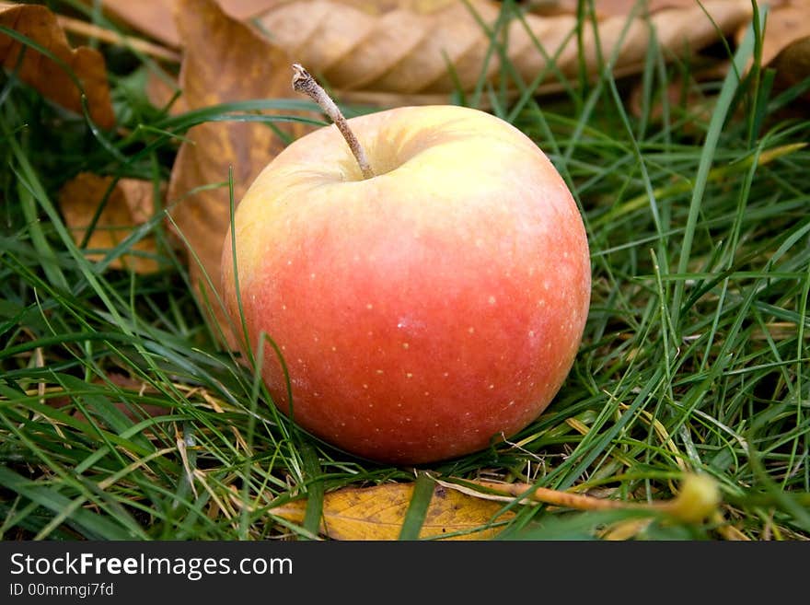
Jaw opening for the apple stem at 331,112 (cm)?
0.3 cm
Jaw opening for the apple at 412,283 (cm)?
7.5 cm
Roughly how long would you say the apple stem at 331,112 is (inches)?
1.2 in
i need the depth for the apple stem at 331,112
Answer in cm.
25.1 cm
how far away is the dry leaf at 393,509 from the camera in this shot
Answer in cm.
24.8 cm
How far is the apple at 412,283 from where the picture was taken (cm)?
23.2 cm
